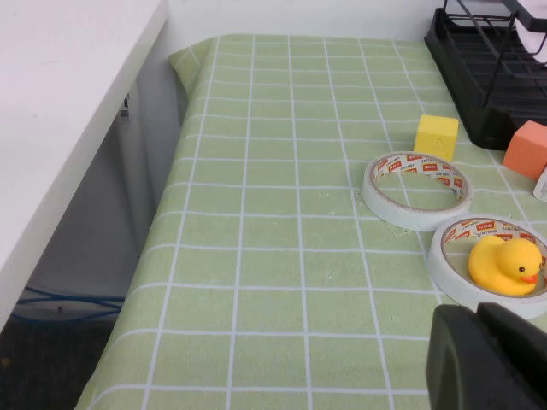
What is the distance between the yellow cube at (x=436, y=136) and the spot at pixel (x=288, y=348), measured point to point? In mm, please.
254 millimeters
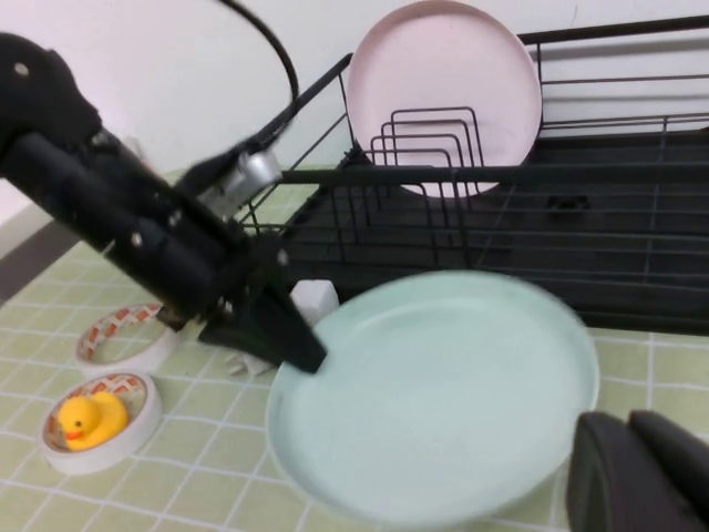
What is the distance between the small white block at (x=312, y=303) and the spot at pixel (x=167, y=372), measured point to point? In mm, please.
127 millimeters
